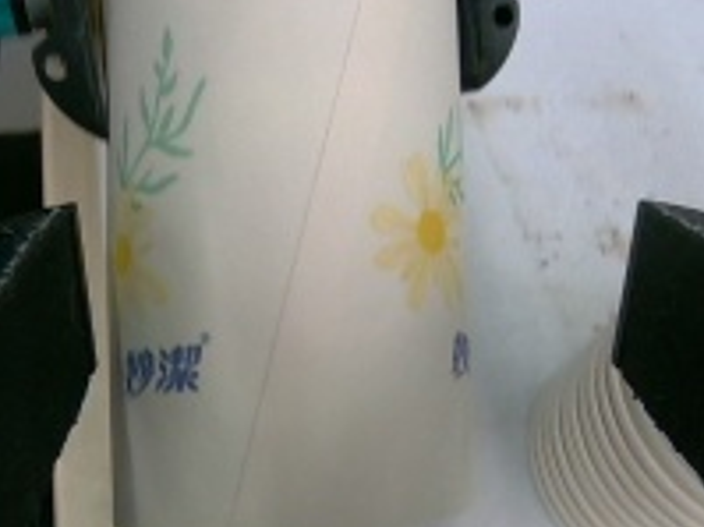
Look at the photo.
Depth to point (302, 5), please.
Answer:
0.093 metres
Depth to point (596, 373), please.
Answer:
0.196 metres
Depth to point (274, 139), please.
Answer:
0.091 metres
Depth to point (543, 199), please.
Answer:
0.280 metres
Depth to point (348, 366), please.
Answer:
0.092 metres
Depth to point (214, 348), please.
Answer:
0.093 metres
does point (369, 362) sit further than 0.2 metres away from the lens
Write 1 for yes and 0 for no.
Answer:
0
